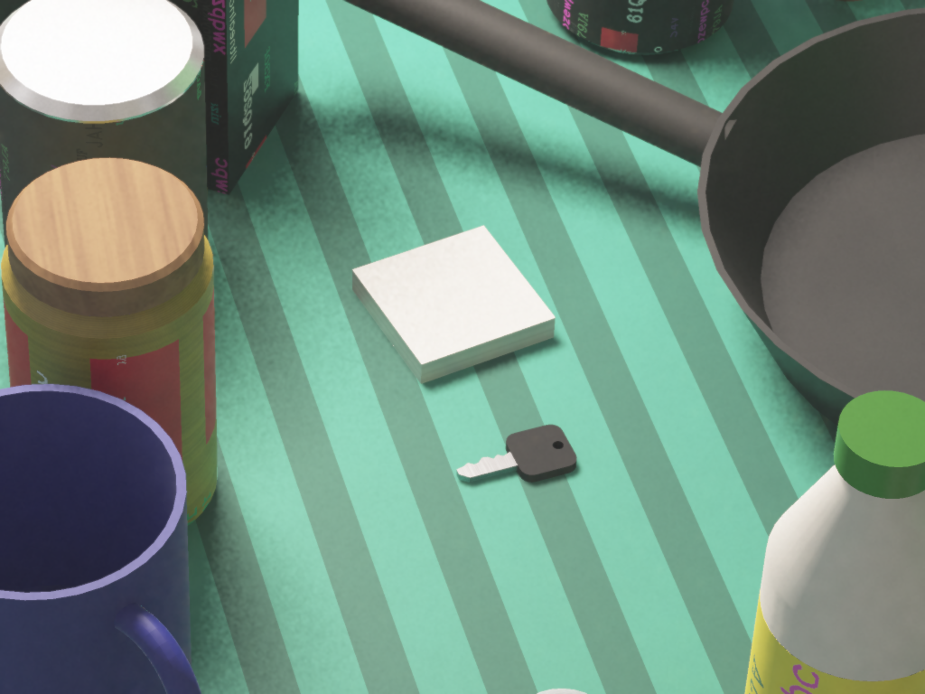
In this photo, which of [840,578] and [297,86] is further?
[297,86]

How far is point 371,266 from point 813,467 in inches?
7.10

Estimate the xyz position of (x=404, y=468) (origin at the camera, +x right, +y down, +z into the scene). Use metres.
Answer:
(-0.020, 0.043, 1.206)

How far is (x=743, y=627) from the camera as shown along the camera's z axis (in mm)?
1159

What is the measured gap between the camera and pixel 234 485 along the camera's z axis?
1.197 meters

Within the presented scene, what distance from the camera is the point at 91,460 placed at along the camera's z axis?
111.1 centimetres

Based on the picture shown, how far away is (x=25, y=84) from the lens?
117.6 centimetres

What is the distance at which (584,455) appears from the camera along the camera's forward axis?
1.213 metres

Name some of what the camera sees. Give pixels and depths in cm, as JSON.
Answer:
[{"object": "key", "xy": [527, 456], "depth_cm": 120.7}, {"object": "jar", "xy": [118, 299], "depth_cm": 108.9}]

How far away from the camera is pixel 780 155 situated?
4.273ft

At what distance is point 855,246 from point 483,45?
0.158 metres

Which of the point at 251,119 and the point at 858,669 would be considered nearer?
the point at 858,669

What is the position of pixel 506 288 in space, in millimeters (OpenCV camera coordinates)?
(16, -21, 1258)

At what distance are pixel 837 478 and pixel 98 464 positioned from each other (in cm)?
26.0

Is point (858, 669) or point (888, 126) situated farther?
point (888, 126)

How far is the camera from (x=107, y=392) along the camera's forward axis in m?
1.113

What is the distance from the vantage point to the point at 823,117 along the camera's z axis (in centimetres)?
131.7

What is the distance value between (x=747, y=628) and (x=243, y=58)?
29.2 centimetres
